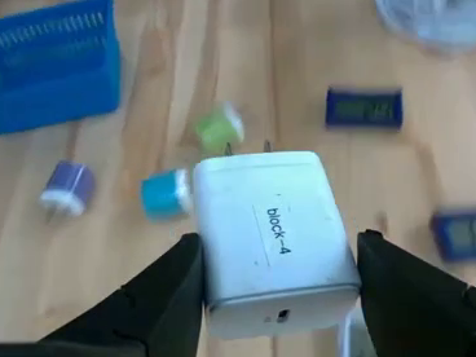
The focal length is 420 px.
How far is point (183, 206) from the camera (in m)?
0.318
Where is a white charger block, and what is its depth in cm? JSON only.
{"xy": [272, 243], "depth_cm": 10.2}
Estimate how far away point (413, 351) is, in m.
0.076
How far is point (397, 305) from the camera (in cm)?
8.1
